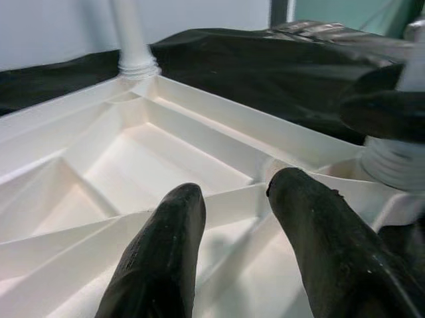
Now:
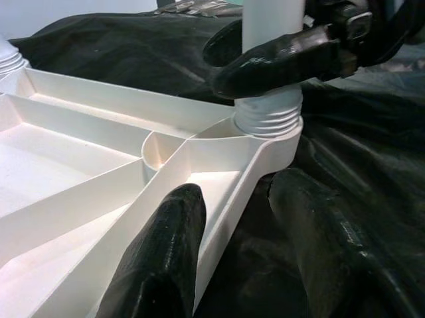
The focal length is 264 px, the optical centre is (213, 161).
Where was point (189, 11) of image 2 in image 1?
[303, 33]
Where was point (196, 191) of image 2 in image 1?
on the gripper
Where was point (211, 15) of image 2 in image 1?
[326, 39]
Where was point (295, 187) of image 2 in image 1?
on the gripper
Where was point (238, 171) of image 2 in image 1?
hidden
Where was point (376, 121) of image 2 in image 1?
out of view
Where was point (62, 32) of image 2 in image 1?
[185, 44]
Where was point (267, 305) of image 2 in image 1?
out of view
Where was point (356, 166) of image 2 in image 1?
out of view
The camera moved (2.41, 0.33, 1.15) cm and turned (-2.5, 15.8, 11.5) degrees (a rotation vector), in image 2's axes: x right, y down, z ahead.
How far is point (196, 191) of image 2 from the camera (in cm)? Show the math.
Same point in image 1: it moves with the camera, so can't triangulate
Depth by eye ≈ 9.3 cm
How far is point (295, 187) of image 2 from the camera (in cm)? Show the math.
Same point in image 1: it moves with the camera, so can't triangulate
Depth by eye ≈ 8.3 cm
